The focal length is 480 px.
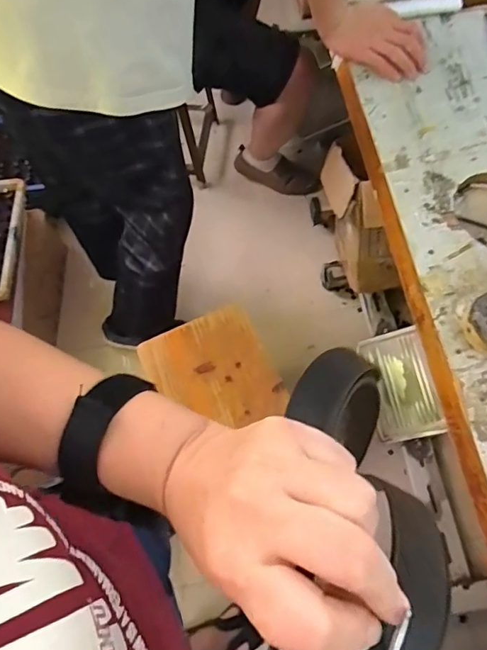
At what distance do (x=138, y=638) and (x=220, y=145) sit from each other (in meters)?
1.612

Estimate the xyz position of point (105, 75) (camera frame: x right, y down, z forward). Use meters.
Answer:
(-0.159, -0.289, 0.527)

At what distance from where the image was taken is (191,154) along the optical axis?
1.585 meters

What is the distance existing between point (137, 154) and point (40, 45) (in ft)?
0.655

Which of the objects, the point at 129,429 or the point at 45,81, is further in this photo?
the point at 45,81

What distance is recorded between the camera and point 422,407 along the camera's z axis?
47.04 inches

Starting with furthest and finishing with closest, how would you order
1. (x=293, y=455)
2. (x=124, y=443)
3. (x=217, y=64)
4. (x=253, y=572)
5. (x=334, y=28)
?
(x=217, y=64), (x=334, y=28), (x=124, y=443), (x=293, y=455), (x=253, y=572)

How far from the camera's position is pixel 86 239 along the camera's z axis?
1217 mm

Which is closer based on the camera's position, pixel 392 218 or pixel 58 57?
pixel 58 57

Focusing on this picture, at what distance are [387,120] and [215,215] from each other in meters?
0.938

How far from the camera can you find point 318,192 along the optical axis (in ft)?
4.961

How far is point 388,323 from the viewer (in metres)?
1.308

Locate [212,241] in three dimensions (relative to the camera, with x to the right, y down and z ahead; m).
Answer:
(-0.100, -0.273, 1.518)

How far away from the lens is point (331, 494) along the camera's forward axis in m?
0.186

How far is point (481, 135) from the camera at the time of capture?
25.50 inches

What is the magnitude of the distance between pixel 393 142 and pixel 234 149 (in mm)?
1078

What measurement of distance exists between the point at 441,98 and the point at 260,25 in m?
0.904

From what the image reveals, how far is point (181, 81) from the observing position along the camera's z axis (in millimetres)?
590

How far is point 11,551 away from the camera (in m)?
0.185

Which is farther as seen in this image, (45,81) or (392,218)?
(392,218)

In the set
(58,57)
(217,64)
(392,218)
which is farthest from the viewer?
(217,64)

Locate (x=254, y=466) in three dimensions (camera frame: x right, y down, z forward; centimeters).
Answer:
(0.5, 5.7, 20.1)

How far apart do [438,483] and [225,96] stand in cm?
139.6
